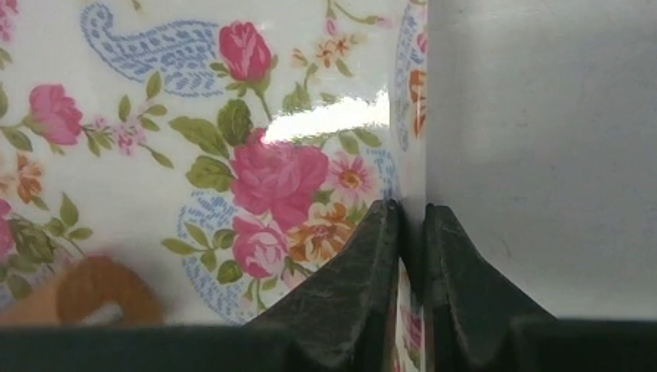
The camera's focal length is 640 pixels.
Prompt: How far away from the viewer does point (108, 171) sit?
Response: Approx. 17 centimetres

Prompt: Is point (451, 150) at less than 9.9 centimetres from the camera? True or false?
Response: False

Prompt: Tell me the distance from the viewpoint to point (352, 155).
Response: Approx. 15 centimetres

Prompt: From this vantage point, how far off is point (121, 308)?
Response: Approx. 19 centimetres

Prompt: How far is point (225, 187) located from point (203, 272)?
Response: Approx. 3 centimetres

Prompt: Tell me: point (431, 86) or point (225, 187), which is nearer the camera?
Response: Point (431, 86)

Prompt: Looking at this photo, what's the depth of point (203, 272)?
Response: Approx. 18 centimetres

